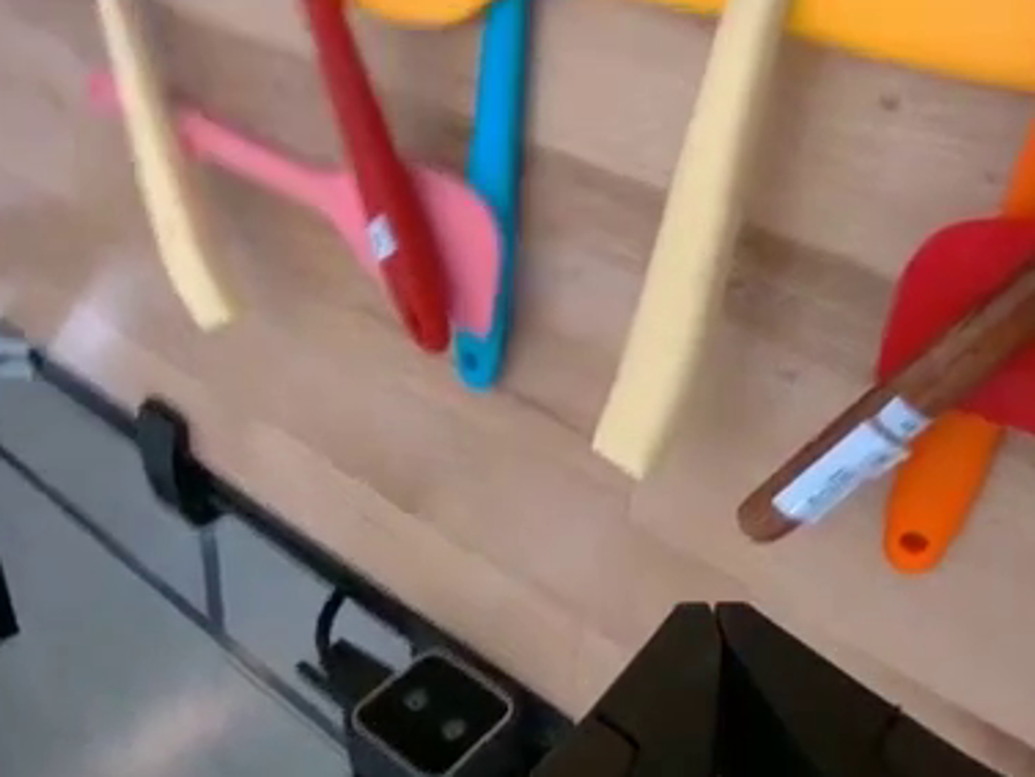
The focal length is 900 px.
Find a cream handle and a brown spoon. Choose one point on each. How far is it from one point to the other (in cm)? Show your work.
Cream handle: pixel (701, 223), depth ≈ 18.6 cm
Brown spoon: pixel (901, 413), depth ≈ 17.1 cm
Difference across the image ≈ 5.5 cm
Depth difference = 18.6 − 17.1 = 1.5 cm
Straight-line distance = √(difference across the image² + depth difference²) = √(5.5² + 1.5²) = 5.7 cm
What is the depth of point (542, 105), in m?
0.223
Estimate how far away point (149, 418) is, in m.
0.392
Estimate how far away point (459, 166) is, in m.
0.243
